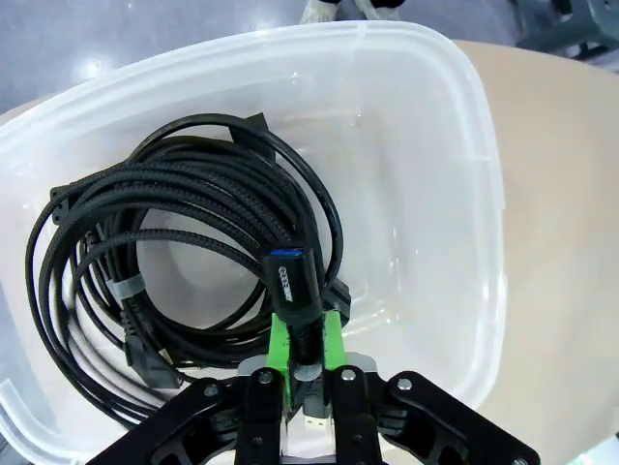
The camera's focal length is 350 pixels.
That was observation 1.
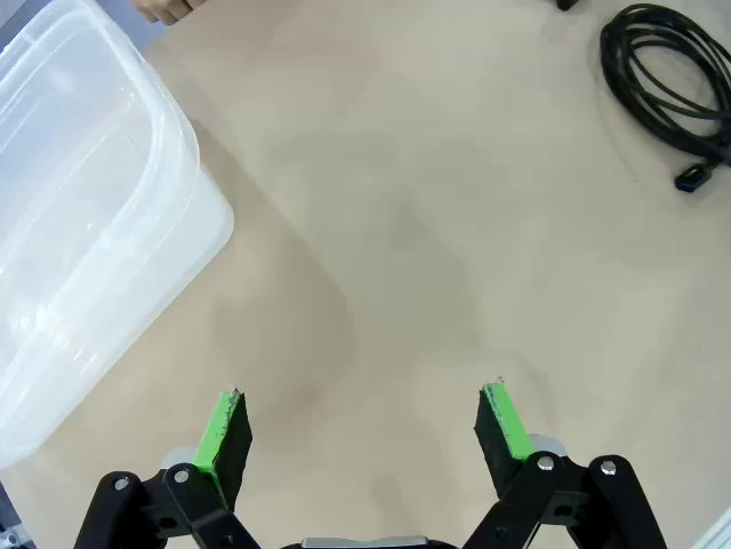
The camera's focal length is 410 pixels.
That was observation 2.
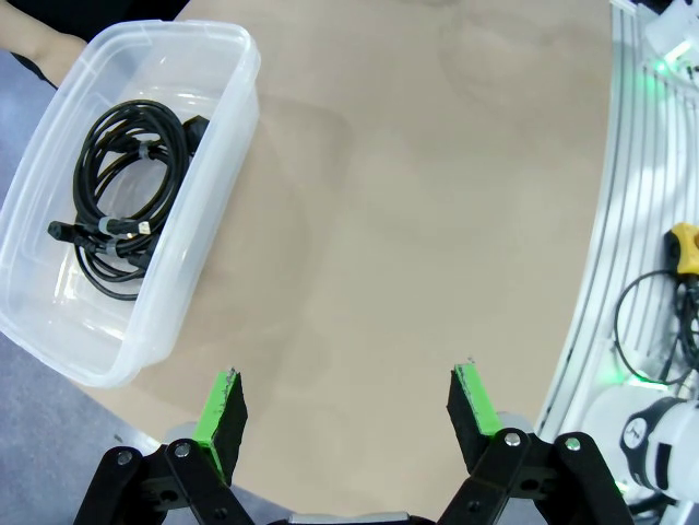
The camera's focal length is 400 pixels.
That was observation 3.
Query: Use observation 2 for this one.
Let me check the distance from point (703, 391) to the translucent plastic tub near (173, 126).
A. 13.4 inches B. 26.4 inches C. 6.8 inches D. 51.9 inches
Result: A
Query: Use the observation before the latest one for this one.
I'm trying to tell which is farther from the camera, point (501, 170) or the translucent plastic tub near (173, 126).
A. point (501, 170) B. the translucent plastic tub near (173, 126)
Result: A
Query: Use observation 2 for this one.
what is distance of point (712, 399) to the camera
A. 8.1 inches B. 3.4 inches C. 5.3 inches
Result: A
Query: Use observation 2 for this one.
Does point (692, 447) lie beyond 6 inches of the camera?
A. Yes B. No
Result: A
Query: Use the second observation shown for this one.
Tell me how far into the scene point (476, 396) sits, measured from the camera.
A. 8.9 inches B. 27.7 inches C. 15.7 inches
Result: A
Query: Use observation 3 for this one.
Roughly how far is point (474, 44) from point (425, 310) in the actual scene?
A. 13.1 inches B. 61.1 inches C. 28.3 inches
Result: A
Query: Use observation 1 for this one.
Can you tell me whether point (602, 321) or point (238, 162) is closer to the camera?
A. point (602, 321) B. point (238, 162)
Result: B
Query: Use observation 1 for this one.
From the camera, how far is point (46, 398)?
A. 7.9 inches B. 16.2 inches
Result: A
